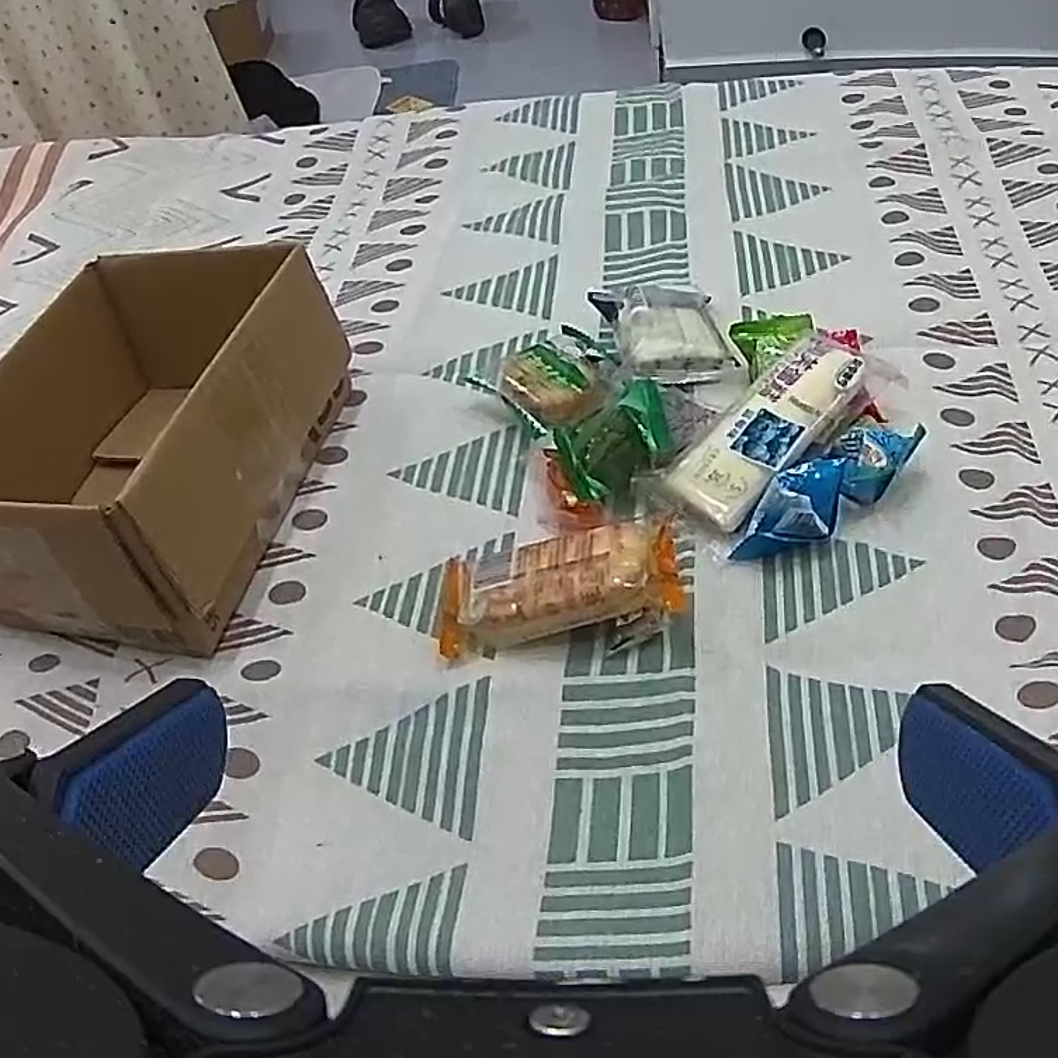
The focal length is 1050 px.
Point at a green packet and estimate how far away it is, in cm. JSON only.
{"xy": [618, 444], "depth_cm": 47.3}
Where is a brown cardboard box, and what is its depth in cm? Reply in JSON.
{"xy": [166, 451], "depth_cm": 41.4}
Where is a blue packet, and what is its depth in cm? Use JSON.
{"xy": [798, 507], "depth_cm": 43.0}
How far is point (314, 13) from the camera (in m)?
2.422
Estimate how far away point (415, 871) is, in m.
0.371
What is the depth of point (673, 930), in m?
0.332
